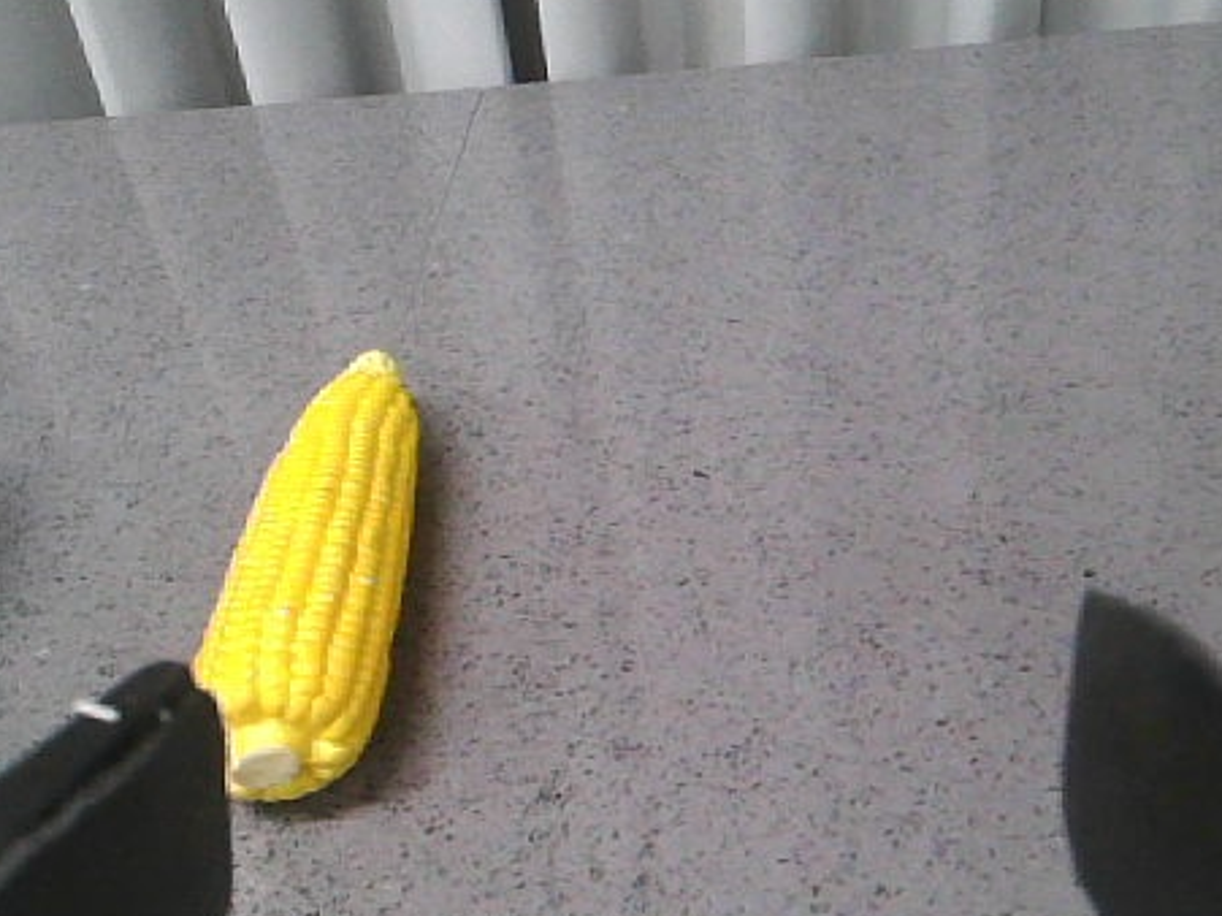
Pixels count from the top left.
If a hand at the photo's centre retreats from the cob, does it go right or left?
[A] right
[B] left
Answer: A
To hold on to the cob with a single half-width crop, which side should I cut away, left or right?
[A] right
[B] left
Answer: A
